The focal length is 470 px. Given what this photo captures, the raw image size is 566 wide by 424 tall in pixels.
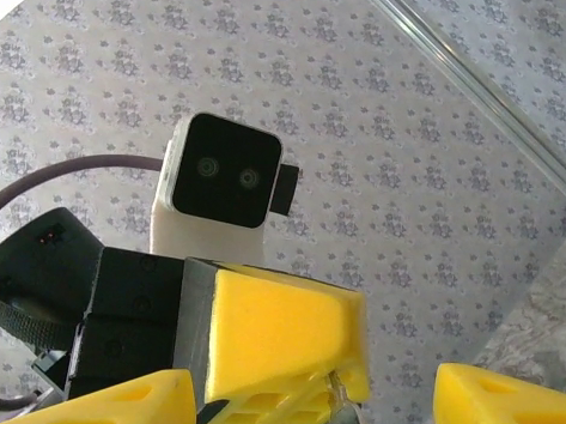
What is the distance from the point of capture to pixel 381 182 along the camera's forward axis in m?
0.797

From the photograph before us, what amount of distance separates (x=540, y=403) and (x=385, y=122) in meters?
0.772

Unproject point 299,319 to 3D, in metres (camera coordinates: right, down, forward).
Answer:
(0.004, 0.023, 0.102)

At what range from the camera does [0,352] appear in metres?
0.712

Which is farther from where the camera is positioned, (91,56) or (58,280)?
(91,56)

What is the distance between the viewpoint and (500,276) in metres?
0.803

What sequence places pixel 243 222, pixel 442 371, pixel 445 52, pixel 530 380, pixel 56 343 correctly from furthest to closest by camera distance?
1. pixel 445 52
2. pixel 530 380
3. pixel 56 343
4. pixel 243 222
5. pixel 442 371

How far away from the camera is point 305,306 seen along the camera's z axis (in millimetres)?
103

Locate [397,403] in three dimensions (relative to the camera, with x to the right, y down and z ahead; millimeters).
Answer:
(191, 317, 764)

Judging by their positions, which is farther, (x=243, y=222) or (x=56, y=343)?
(x=56, y=343)

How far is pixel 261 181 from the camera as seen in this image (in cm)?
18.1

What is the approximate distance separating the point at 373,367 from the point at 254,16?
0.624 m

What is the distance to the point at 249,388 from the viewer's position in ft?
0.340

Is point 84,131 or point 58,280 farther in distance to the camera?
point 84,131

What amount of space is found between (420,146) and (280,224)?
28.3cm

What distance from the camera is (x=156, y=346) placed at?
15.9 cm

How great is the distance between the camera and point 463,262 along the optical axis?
79.9cm

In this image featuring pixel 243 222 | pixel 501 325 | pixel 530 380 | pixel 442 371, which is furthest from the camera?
pixel 501 325

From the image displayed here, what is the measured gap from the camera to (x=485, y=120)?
0.825 m

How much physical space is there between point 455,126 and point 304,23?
322 mm

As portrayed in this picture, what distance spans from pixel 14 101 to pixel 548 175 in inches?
35.94

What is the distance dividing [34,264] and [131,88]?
1.996ft

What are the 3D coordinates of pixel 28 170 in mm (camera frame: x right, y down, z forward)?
(-391, -64, 738)
